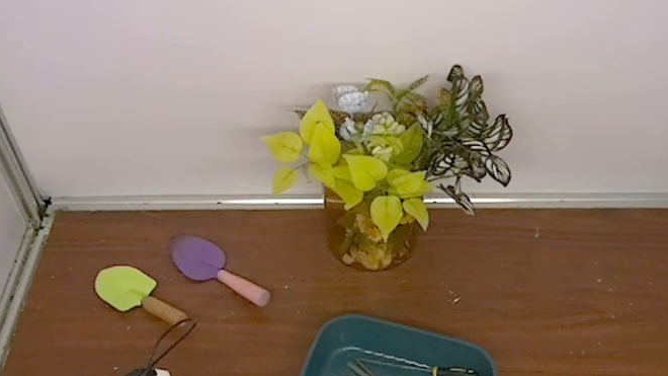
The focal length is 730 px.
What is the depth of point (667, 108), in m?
1.121
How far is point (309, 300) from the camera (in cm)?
111.7
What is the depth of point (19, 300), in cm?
115.0
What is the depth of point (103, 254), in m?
1.186
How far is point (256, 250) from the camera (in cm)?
117.5
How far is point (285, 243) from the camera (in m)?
1.187
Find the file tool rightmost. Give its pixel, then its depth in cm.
(437, 370), 100.9 cm
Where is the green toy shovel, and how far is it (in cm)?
(128, 290), 112.6 cm
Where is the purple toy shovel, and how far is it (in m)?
(204, 262), 1.168 m
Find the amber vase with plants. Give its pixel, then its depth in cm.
(383, 149), 103.8 cm
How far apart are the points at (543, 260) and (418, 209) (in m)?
0.312
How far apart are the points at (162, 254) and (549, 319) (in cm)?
61.0
